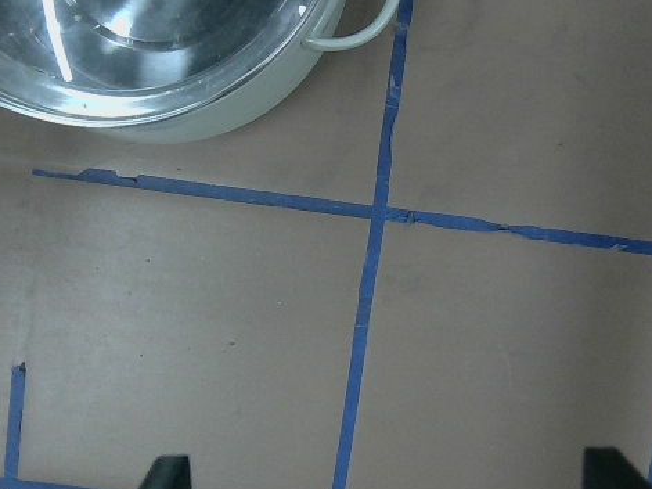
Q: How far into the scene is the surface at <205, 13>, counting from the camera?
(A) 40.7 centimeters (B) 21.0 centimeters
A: (A) 40.7 centimeters
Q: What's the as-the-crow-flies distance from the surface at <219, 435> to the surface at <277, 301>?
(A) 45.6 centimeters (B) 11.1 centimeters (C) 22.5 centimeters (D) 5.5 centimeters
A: (B) 11.1 centimeters
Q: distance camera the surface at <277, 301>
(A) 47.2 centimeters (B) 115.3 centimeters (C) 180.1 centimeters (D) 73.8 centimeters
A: (A) 47.2 centimeters
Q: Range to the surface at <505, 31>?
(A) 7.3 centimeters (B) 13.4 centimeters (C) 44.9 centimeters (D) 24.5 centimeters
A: (C) 44.9 centimeters
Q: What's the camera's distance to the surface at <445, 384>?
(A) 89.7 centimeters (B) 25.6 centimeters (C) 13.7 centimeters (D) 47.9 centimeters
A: (D) 47.9 centimeters
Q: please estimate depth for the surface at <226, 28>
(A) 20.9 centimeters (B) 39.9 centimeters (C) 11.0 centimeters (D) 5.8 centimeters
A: (B) 39.9 centimeters
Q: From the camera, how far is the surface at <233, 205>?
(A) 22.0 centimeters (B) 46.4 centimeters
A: (B) 46.4 centimeters
